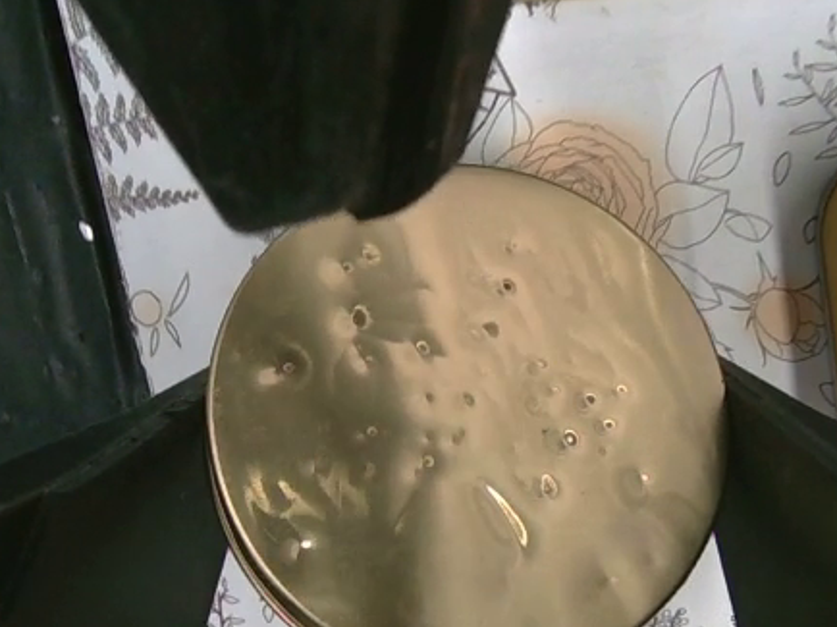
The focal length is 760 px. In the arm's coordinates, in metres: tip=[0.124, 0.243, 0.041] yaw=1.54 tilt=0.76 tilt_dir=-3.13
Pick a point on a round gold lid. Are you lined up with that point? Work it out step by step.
Round gold lid: at (469, 392)
Going straight down, the gripper lands at: (473, 374)
Error right in the image ≈ 0.001 m
Error up in the image ≈ 0.005 m (as if seen from straight overhead; perspective puts the point's pixel below the landing spot)
Image right, in the arm's axes = (cos(yaw), sin(yaw)) = (cos(1.54), sin(1.54)) = (0.031, 1.000)
Image up, in the arm's axes = (-sin(yaw), cos(yaw)) = (-1.000, 0.031)
Move = error right × image right + error up × image up = 0.001 × (0.031, 1.000) + 0.005 × (-1.000, 0.031) = (-0.005, 0.001) m
Goal = tip + move = (0.124, 0.243) + (-0.005, 0.001) = (0.119, 0.244) m
Distance to move = √((-0.005)² + 0.001²) = 0.005 m
Lined up (within 0.02 m)? 0.005 < 0.02, so yes
